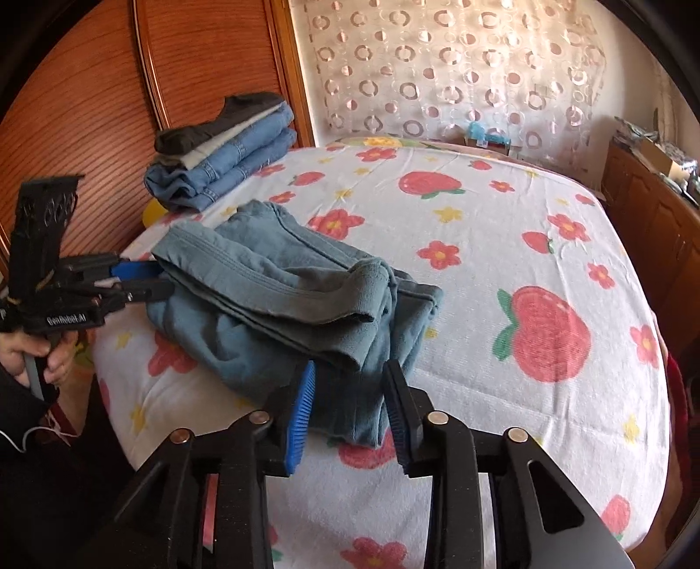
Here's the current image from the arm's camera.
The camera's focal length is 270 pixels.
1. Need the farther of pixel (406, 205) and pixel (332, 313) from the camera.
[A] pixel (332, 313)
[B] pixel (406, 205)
B
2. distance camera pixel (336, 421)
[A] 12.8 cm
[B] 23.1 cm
A
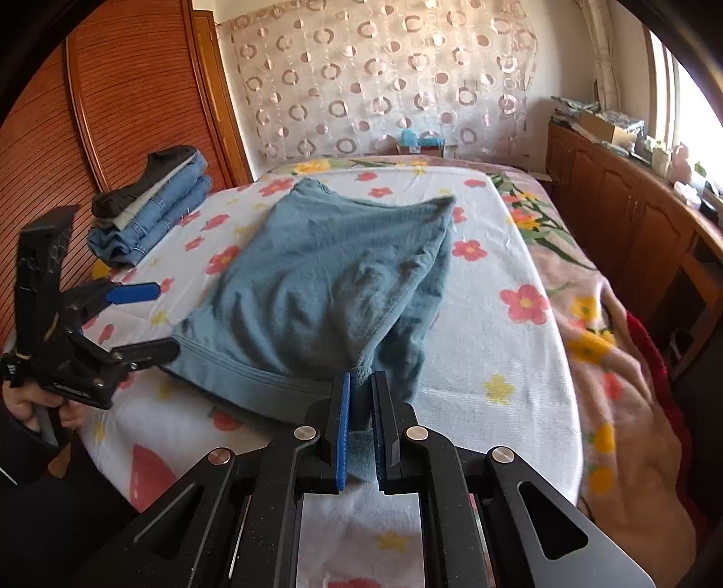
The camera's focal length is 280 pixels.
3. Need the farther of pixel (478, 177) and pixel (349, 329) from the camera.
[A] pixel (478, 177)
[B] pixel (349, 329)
A
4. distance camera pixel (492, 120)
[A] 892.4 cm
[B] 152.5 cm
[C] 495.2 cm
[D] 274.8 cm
B
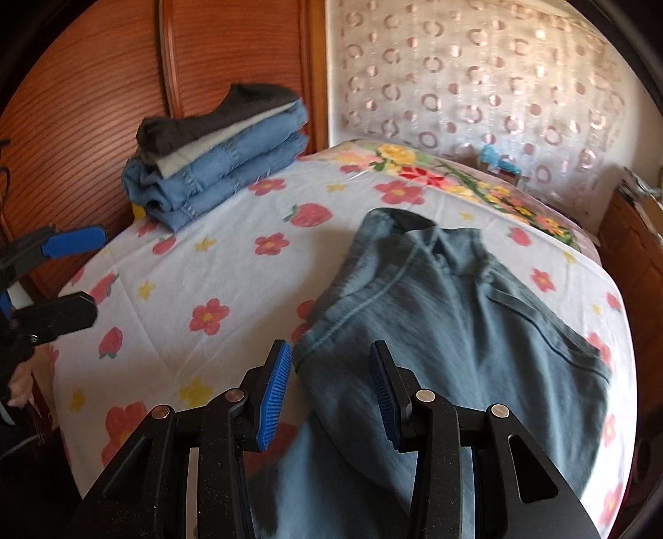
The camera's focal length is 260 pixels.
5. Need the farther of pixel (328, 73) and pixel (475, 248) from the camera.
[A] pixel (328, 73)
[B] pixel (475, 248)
A
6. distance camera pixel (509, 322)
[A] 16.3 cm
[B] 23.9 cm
A
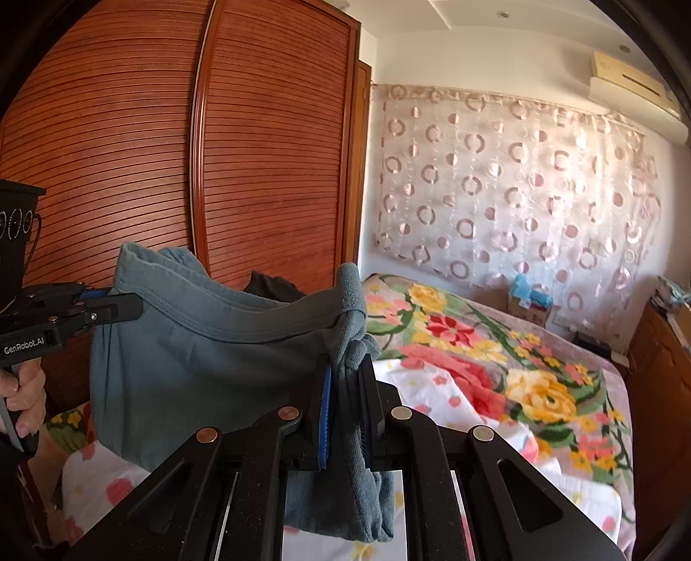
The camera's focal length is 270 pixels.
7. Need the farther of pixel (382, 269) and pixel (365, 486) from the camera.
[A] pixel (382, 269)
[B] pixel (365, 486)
A
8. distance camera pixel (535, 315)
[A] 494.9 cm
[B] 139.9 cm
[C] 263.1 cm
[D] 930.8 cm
B
